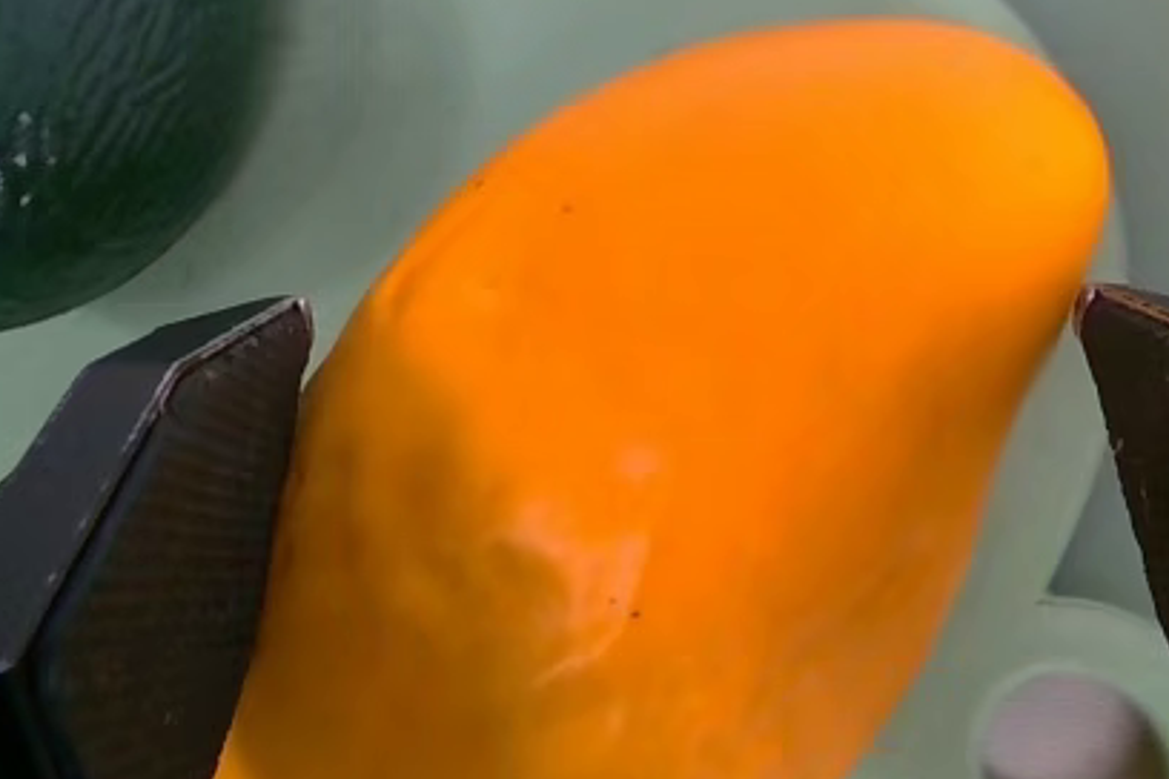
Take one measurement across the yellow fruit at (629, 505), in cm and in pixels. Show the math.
Actual span ≈ 5.3 cm
Edges: (319, 378), (934, 630)
Apparent span = √((934 − 319)² + (630 − 378)²) = 665 px
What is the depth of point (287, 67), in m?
0.151
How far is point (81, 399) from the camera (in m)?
0.073
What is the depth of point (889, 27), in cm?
10.3
